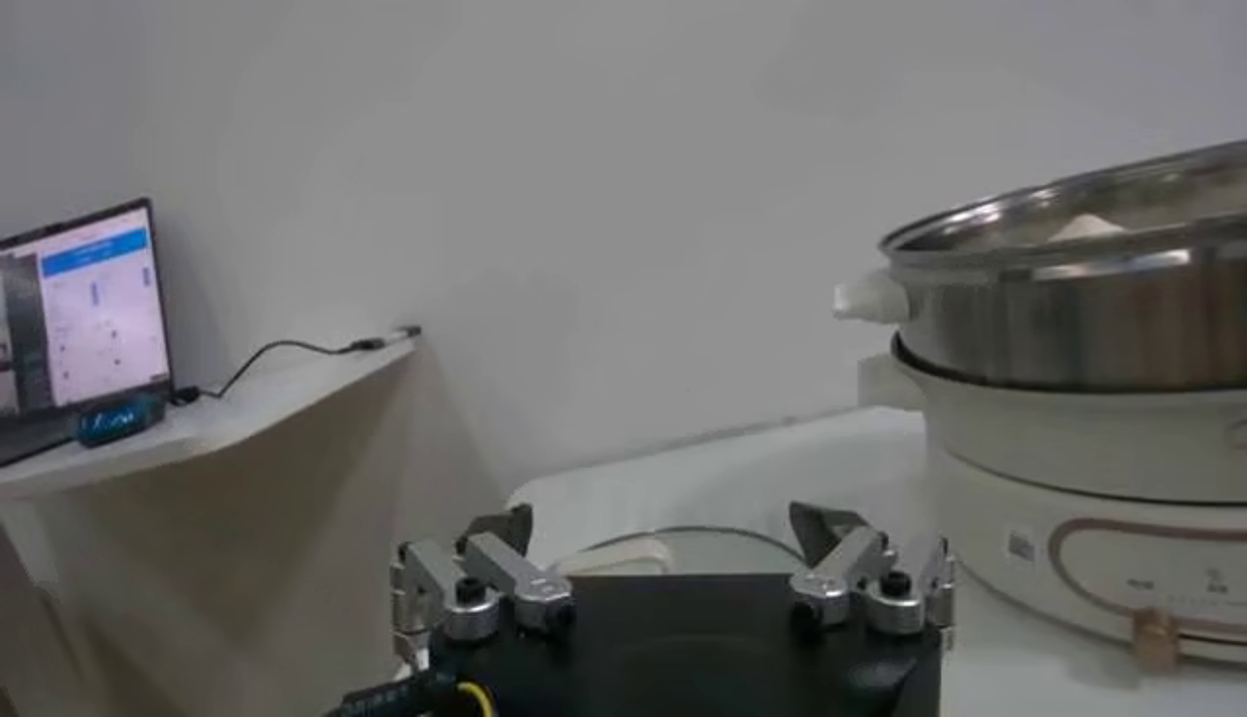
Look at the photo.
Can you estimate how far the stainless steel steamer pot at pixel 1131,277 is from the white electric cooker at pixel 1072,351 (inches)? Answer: 1.6 inches
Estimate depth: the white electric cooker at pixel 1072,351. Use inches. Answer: Somewhere near 11.7 inches.
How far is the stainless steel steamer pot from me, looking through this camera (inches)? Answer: 10.7 inches, roughly.
